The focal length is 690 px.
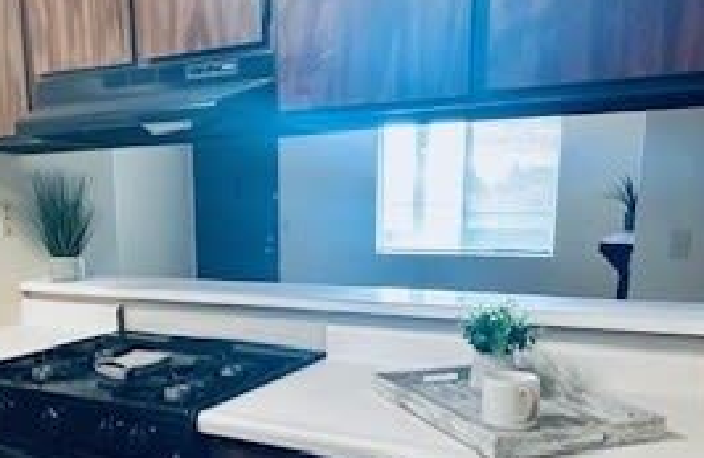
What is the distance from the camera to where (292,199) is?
18.2 feet

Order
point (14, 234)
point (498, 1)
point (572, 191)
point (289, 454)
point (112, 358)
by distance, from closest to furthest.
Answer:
point (289, 454), point (498, 1), point (112, 358), point (14, 234), point (572, 191)

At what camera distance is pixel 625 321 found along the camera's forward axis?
154cm

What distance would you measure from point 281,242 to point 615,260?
2.53m

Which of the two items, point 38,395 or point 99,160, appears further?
point 99,160

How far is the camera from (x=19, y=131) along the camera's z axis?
1961 millimetres

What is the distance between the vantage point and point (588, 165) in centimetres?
489

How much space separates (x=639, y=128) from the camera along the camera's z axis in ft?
15.6

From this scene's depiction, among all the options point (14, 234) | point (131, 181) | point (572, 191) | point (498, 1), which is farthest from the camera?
point (572, 191)

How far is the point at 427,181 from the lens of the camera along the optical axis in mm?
5383

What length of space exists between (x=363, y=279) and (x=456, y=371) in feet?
12.7

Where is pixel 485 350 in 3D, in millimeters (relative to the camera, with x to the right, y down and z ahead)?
(261, 253, 1395)

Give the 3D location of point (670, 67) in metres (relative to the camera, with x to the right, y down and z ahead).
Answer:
(0.56, -0.27, 1.36)

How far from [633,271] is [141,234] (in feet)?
9.10

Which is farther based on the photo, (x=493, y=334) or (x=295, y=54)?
(x=295, y=54)

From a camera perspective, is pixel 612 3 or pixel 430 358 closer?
pixel 612 3

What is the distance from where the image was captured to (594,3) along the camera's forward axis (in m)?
1.41

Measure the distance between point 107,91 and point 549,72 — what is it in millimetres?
1114

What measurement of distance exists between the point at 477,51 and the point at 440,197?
386cm

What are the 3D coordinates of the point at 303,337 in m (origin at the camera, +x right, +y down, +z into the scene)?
(-0.14, 0.31, 1.89)

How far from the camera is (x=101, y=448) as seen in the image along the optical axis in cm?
140

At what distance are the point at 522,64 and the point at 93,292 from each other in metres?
1.53

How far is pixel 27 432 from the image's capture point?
1508 mm
